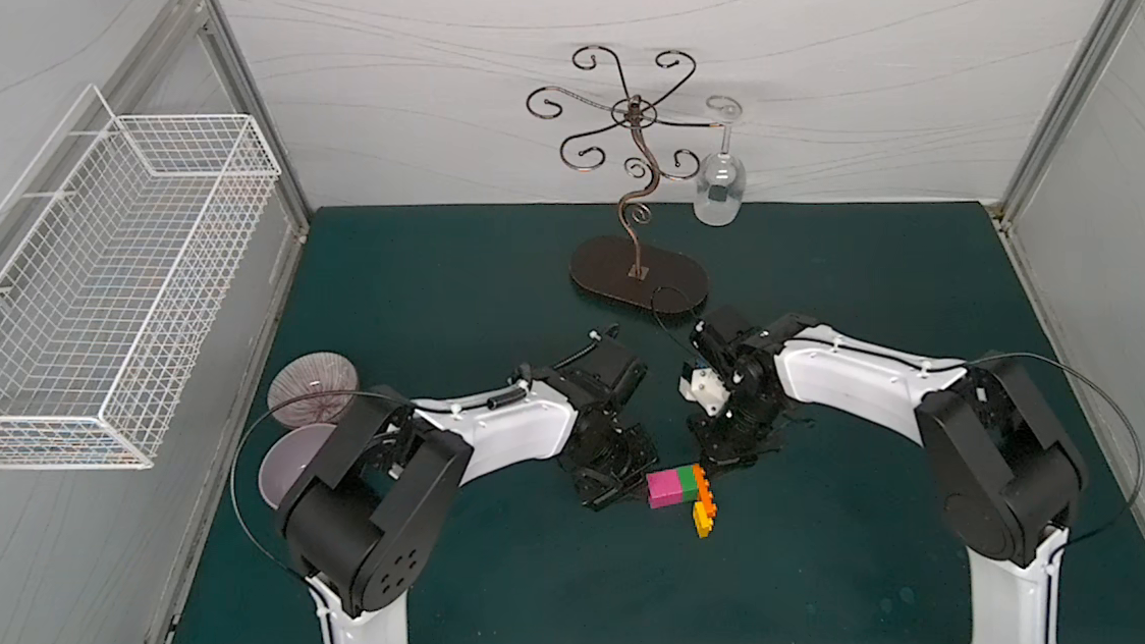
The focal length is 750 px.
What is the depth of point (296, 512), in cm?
50.5
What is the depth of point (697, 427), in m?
0.85
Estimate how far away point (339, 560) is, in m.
0.49
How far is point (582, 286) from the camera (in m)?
1.14
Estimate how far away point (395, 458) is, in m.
0.55
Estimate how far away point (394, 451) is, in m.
0.55
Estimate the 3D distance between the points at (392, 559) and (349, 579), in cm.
3.3
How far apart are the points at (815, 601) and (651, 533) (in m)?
0.20
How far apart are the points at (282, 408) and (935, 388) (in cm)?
46.7
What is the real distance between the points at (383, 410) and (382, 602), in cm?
12.6
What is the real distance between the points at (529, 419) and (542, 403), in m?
0.05
